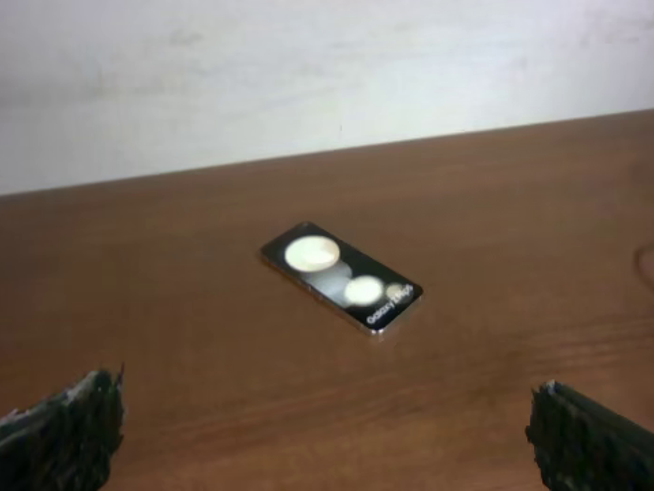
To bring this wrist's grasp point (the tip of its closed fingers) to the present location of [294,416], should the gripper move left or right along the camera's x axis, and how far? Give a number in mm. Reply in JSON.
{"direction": "left", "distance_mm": 24}

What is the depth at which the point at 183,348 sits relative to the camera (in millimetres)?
379

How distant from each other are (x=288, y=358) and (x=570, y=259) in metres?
0.294

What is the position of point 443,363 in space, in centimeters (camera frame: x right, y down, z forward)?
(9.3, 9.4, 35.1)

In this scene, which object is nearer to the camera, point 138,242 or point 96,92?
point 138,242

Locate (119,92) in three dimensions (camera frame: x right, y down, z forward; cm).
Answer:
(-25.7, -19.0, 54.9)

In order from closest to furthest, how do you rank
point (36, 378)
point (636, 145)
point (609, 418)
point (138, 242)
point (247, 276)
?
point (609, 418) < point (36, 378) < point (247, 276) < point (138, 242) < point (636, 145)

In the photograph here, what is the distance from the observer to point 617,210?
49.5 centimetres

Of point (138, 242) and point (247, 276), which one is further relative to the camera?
point (138, 242)

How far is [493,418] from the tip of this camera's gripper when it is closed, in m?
0.263

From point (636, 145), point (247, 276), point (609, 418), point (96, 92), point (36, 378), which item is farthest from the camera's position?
point (636, 145)

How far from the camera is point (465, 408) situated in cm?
31.9

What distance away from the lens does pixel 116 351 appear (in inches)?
15.00

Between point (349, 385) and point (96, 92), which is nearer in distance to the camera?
point (349, 385)

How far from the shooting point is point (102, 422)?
3.47 inches

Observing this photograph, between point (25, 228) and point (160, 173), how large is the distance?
176 millimetres

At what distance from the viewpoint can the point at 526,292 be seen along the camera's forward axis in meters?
0.405

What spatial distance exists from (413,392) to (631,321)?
20.4cm

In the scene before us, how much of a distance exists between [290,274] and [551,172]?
14.70 inches

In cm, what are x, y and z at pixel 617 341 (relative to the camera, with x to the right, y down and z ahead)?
(23.8, 7.9, 35.5)

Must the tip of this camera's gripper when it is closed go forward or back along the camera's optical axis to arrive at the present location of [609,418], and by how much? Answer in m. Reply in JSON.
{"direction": "back", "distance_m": 0.020}

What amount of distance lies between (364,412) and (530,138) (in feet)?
1.654

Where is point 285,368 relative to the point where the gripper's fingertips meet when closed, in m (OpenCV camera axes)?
(-0.034, 0.065, 0.261)

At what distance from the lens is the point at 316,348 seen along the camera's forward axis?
0.370 meters

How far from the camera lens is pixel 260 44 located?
544 millimetres

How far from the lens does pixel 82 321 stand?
1.348ft

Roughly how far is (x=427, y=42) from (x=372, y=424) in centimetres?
48.2
